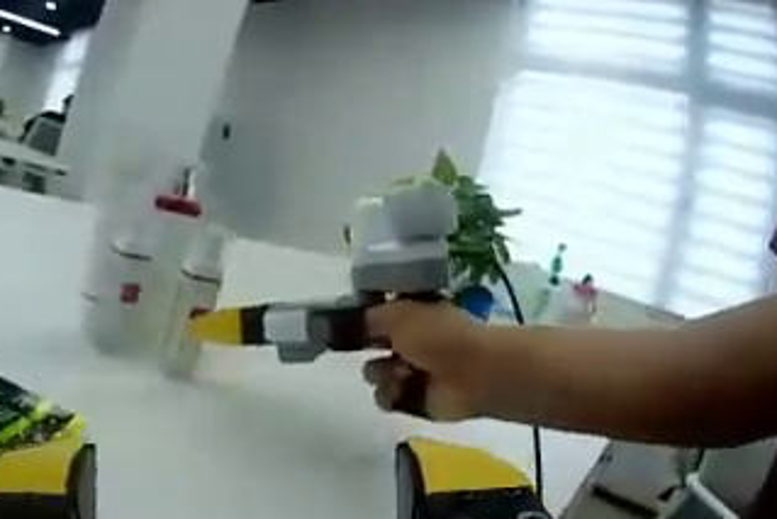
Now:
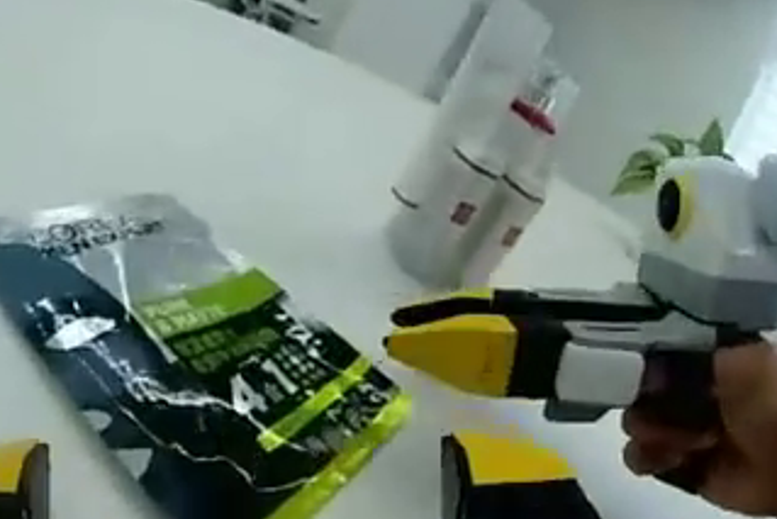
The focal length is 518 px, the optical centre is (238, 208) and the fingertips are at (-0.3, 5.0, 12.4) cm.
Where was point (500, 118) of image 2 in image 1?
[145, 213]
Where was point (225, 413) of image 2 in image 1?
out of view
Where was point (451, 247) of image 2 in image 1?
[128, 323]
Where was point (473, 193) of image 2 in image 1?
[135, 276]
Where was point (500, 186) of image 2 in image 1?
[158, 264]
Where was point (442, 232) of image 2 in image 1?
[119, 314]
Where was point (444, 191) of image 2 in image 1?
[111, 280]
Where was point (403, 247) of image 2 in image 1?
[96, 333]
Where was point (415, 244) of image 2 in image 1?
[104, 329]
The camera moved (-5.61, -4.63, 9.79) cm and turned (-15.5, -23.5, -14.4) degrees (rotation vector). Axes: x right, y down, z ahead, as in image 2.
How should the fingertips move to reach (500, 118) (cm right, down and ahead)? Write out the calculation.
In image 1: (145, 213)
Lens distortion: too large to triangulate
Estimated depth ≈ 28.7 cm
Right of the camera ≈ 16.2 cm
Down from the camera ≈ -5.6 cm
From the fingertips = (right, down, depth) − fingertips = (16.2, -5.6, 28.7) − (-0.3, 5.0, 12.4) = (16.5, -10.6, 16.3) cm
Would the fingertips close on that exact spot? no
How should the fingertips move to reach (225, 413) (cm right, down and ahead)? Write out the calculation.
In image 1: out of view, so can't triangulate
Estimated depth ≈ 15.5 cm
Right of the camera ≈ -0.4 cm
Down from the camera ≈ 6.5 cm
From the fingertips = (right, down, depth) − fingertips = (-0.4, 6.5, 15.5) − (-0.3, 5.0, 12.4) = (-0.1, 1.5, 3.1) cm
Would the fingertips close on that exact spot? no
